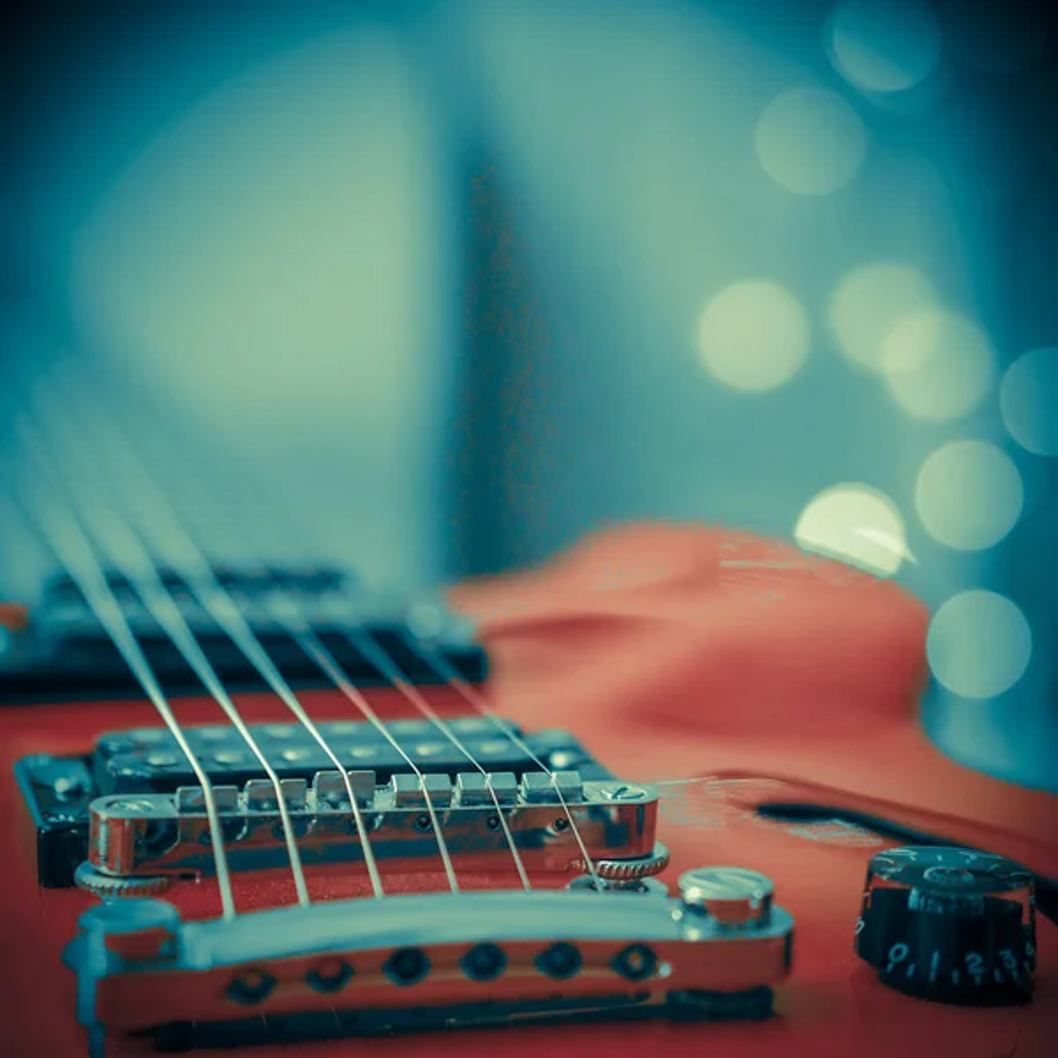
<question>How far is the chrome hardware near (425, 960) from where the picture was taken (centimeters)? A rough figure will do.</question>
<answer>25 cm</answer>
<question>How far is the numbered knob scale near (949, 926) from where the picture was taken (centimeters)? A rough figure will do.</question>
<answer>27 cm</answer>
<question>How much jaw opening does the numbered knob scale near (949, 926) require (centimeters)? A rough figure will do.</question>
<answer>3 cm</answer>
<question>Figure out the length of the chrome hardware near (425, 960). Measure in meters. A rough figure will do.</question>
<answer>0.10 m</answer>
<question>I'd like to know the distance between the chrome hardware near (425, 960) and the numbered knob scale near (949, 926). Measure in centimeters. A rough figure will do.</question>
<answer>8 cm</answer>
